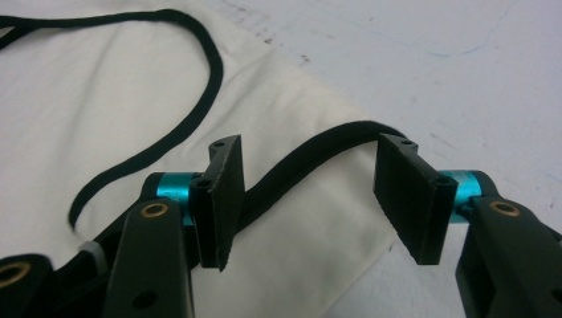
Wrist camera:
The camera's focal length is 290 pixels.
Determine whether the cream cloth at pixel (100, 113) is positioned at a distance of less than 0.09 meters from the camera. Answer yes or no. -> No
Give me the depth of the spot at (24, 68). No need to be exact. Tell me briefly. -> Approximately 0.20 meters.
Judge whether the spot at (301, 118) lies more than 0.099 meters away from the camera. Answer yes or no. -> Yes
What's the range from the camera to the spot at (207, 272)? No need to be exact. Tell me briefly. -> That's 0.12 meters.
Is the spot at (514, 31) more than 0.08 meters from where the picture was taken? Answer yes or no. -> Yes
